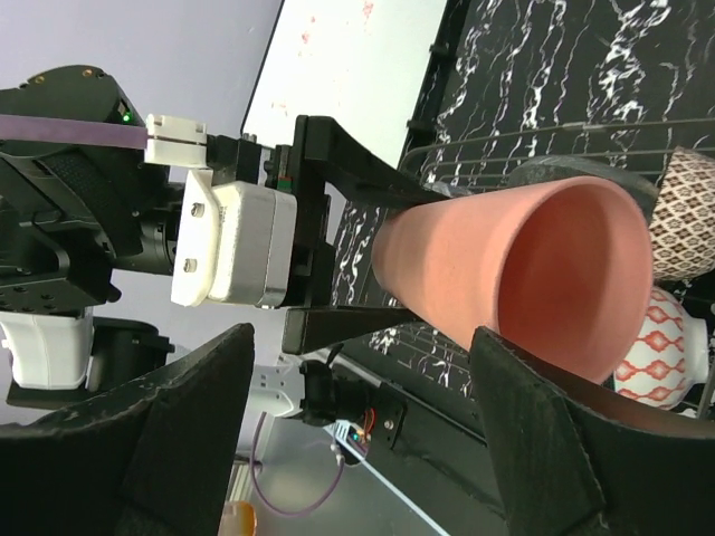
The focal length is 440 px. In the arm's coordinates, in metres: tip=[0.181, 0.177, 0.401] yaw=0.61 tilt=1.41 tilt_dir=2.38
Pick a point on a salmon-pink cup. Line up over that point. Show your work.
Salmon-pink cup: pixel (544, 262)
Where the gripper would land: (711, 415)
Offset right in the image ≈ 0.020 m, ignoring height (the point only appears left of the landing spot because of the viewpoint)
Offset up in the image ≈ 0.049 m
Image right, in the arm's axes = (cos(yaw), sin(yaw)) = (cos(0.61), sin(0.61)) = (0.820, 0.573)
Image up, in the arm's axes = (-sin(yaw), cos(yaw)) = (-0.573, 0.820)
Move = offset right × image right + offset up × image up = 0.020 × (0.820, 0.573) + 0.049 × (-0.573, 0.820) = (-0.012, 0.052) m
Target = tip + move = (0.181, 0.177) + (-0.012, 0.052) = (0.169, 0.229) m
Length of the move = √((-0.012)² + 0.052²) = 0.053 m
Lined up before moving (within 0.02 m)? 0.053 ≥ 0.02, so no
